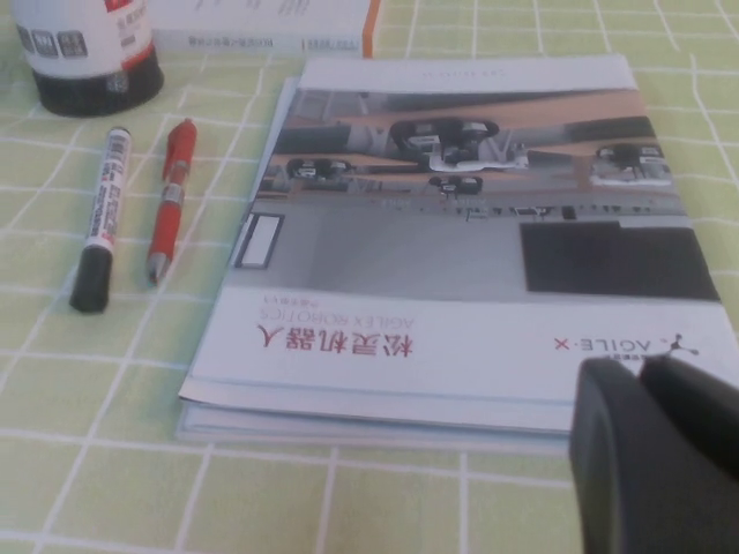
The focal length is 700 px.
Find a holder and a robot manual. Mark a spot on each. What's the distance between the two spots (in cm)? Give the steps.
Holder: pixel (87, 59), depth ≈ 42.6 cm
Robot manual: pixel (462, 242), depth ≈ 33.1 cm
Offset across the image ≈ 24.4 cm
Depth offset = 42.6 - 33.1 = 9.5 cm
Total distance = sqrt(offset across the image^2 + depth offset^2) = sqrt(24.4^2 + 9.5^2) = 26.2 cm
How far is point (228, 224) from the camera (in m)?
0.364
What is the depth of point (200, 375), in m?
0.276
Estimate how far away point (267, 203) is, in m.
0.355
